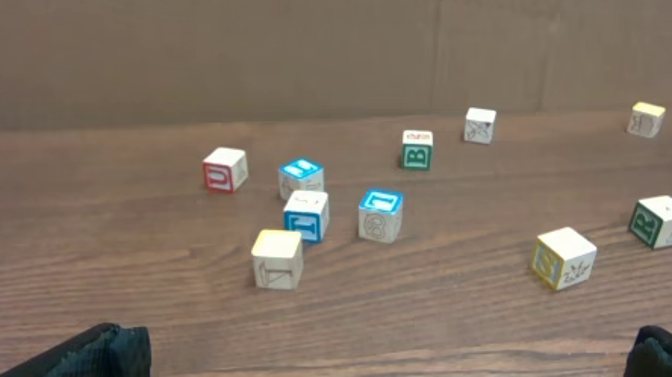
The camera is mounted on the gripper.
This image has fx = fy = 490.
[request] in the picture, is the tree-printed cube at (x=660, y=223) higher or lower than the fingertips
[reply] higher
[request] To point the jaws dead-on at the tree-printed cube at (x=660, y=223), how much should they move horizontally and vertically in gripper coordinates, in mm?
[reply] 231 mm to the right and 129 mm down
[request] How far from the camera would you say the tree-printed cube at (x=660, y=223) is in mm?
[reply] 385 mm
